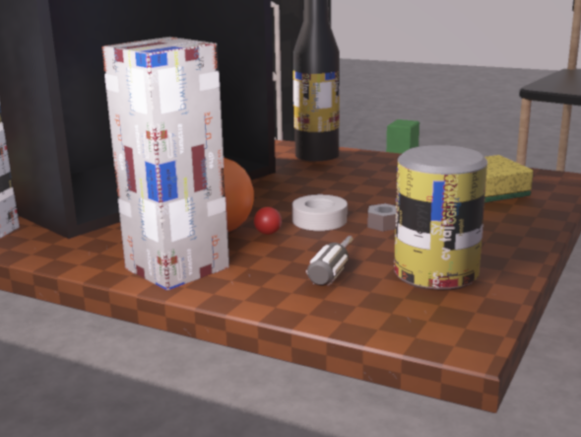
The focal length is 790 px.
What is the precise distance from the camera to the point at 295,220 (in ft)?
2.735

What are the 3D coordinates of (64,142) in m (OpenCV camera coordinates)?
(-0.224, -0.075, 0.783)

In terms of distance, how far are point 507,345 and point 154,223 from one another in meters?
0.305

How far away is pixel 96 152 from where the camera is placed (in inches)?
39.57

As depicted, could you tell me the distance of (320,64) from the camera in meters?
1.013

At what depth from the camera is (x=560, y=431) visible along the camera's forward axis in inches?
60.96

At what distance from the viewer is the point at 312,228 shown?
0.821 metres

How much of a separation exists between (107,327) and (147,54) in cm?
146.5

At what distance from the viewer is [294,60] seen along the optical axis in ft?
3.379

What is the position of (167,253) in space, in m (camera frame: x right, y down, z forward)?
(-0.106, 0.030, 0.681)

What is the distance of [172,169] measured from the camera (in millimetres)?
663

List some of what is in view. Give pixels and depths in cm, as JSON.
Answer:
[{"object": "nut", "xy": [382, 217], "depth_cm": 80.9}, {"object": "can", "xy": [439, 216], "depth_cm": 65.4}, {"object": "screwdriver", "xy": [329, 262], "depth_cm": 68.6}]

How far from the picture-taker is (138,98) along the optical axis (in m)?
0.645

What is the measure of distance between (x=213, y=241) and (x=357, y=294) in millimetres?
139

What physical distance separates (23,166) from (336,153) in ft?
1.360
